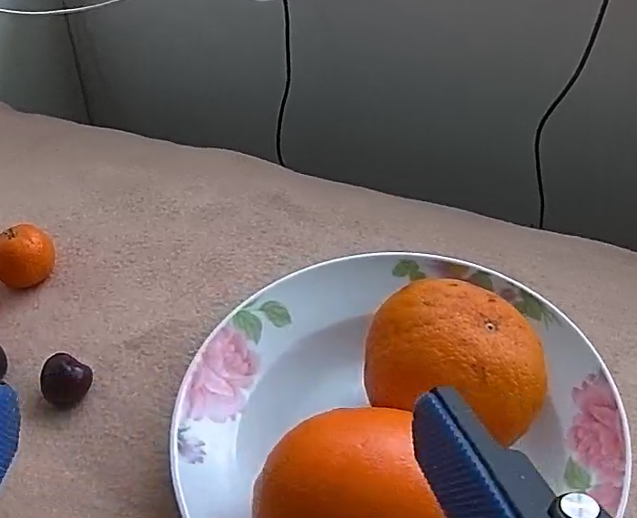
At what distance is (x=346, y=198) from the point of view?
35.1 cm

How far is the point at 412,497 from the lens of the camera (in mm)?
138

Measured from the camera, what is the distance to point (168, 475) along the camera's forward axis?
0.692 feet

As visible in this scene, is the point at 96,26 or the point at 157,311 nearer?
the point at 157,311

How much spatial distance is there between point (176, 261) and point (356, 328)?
113mm

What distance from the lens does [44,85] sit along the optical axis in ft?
1.755

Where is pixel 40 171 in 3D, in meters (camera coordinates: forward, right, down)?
(0.368, -0.200, -0.064)

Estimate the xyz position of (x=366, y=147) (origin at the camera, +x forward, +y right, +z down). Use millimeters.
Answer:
(490, 44, -97)

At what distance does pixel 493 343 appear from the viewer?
18.8 centimetres

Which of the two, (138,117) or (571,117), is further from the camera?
(138,117)

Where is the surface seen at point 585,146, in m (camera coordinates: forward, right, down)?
(0.414, 0.221, -0.087)

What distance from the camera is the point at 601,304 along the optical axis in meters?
0.284

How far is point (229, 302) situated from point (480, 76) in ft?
0.895

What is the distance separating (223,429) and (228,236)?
14.0 cm

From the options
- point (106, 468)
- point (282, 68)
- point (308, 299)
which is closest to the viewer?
point (106, 468)

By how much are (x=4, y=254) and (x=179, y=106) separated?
1.030 feet

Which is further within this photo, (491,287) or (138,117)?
(138,117)

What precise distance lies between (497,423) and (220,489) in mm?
98

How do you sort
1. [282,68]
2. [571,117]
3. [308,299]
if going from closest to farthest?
[308,299], [571,117], [282,68]

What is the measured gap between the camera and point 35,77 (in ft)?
1.706

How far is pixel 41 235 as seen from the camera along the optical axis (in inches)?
11.27

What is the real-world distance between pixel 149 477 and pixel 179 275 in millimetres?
120

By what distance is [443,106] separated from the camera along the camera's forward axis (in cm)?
43.9
